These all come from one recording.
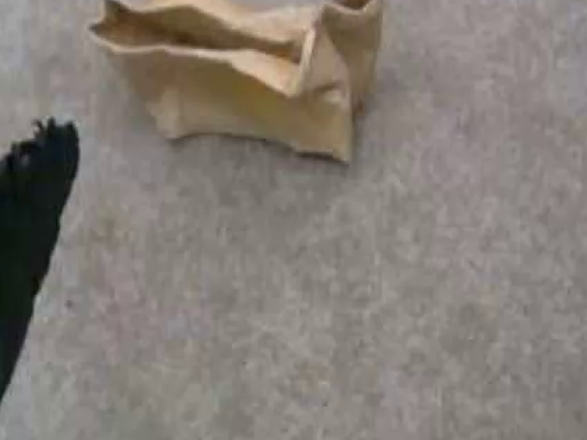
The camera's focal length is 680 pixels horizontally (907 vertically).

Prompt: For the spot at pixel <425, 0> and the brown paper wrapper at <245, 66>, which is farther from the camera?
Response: The spot at pixel <425, 0>.

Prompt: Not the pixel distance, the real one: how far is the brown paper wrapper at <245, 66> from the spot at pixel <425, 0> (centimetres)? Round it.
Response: 17 centimetres.

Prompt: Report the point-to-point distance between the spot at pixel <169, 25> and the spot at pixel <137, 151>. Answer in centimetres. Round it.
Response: 7 centimetres.

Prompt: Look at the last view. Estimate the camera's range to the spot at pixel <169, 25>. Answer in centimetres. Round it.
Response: 43 centimetres.

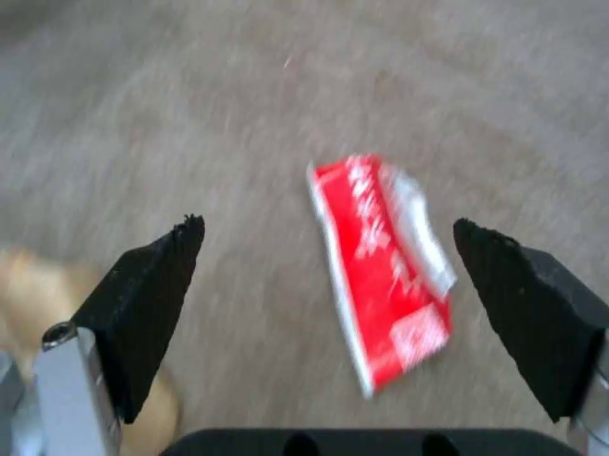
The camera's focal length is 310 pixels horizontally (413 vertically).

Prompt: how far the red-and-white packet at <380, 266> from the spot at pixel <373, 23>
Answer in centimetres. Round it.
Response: 30 centimetres.

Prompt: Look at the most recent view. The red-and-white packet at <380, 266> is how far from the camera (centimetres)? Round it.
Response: 27 centimetres.

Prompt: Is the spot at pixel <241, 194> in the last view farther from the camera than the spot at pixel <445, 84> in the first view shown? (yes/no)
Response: No.

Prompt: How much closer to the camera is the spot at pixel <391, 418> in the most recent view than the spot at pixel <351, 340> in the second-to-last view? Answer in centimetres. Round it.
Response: 13 centimetres.

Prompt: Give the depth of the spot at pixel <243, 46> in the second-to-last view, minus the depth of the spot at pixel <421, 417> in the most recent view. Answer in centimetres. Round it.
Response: 19 centimetres.

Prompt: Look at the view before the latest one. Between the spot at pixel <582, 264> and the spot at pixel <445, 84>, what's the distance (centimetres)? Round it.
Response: 13 centimetres.

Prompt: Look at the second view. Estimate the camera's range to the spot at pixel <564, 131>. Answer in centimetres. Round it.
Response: 36 centimetres.

